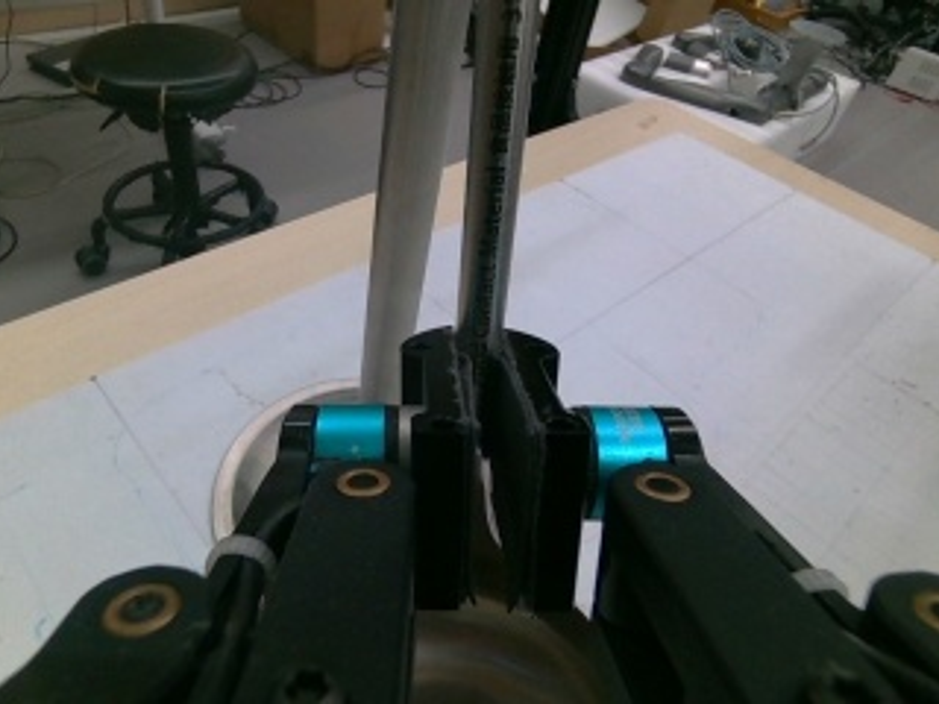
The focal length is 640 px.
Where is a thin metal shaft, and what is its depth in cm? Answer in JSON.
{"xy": [426, 66], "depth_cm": 15.7}
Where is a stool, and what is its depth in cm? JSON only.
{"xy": [165, 71], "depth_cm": 106.9}
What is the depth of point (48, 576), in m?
0.27
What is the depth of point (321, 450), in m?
0.09
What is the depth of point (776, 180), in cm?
61.4
